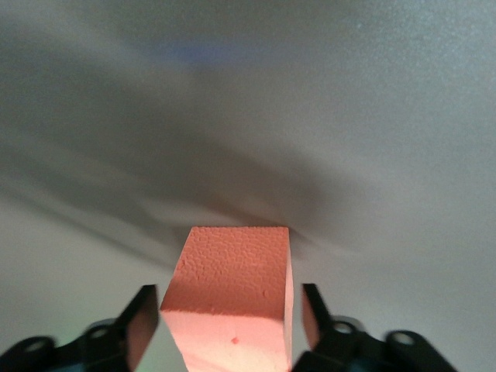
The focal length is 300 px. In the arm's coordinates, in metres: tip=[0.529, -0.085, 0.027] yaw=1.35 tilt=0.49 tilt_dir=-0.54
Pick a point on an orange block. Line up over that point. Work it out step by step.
Orange block: at (233, 294)
Spot straight below the gripper: (230, 296)
Gap right in the image ≈ 0.006 m
Gap up in the image ≈ 0.023 m
Image right, in the arm's axes = (cos(yaw), sin(yaw)) = (cos(1.35), sin(1.35)) = (0.219, 0.976)
Image up, in the arm's axes = (-sin(yaw), cos(yaw)) = (-0.976, 0.219)
Move = gap right · image right + gap up · image up = 0.006 · (0.219, 0.976) + 0.023 · (-0.976, 0.219) = (-0.021, 0.011) m
New position = tip + move = (0.529, -0.085) + (-0.021, 0.011) = (0.508, -0.074) m
Length of the move = √((-0.021)² + 0.011²) = 0.024 m
Lined up already (within 0.02 m)? 0.024 ≥ 0.02, so no
